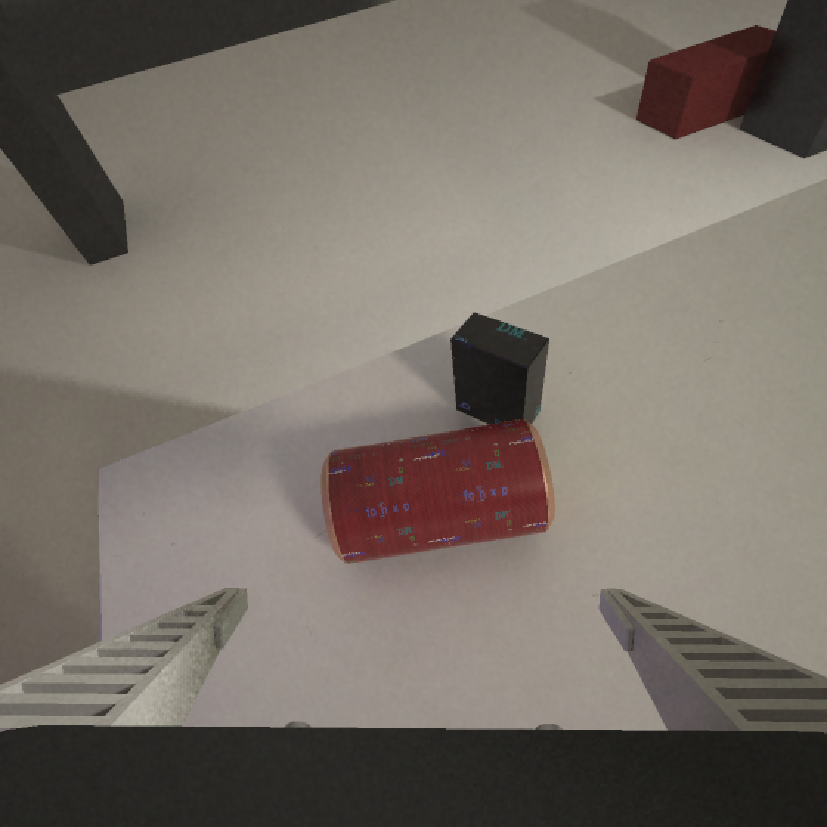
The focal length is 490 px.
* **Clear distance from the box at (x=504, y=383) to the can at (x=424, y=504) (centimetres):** 1.5 cm
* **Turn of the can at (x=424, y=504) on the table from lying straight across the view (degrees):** 7°
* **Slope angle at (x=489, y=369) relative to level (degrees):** 90°
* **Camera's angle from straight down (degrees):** 38°
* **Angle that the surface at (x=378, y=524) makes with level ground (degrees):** 52°
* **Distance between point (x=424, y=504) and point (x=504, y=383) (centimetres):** 9.8 cm
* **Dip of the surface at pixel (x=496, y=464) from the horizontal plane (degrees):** 14°
